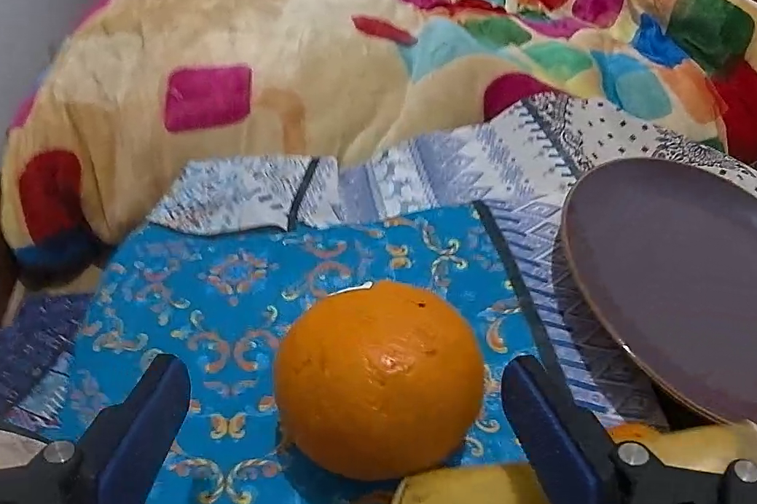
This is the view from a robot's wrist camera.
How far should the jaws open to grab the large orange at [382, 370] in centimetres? About 6.1 cm
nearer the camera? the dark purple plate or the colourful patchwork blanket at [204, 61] The dark purple plate
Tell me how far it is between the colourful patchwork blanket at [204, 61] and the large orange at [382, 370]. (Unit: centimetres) About 42.9 cm
